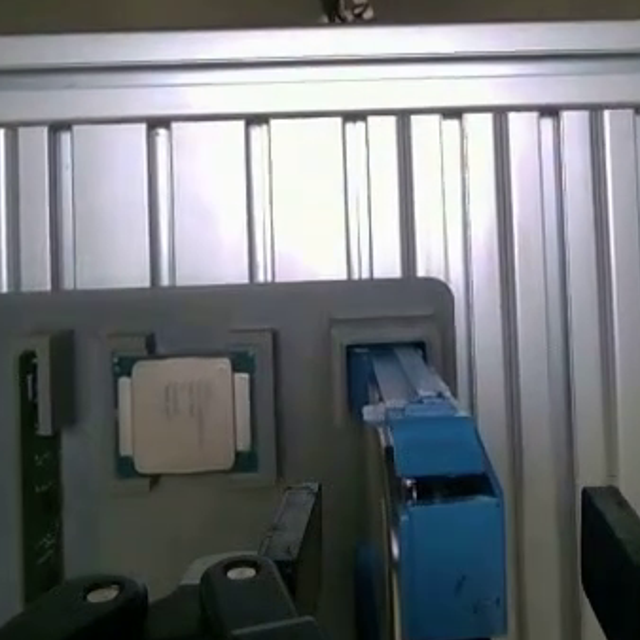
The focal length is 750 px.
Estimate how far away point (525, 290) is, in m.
0.303
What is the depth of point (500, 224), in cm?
30.4
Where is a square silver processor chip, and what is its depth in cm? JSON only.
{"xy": [173, 402], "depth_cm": 27.0}
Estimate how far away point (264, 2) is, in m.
1.130
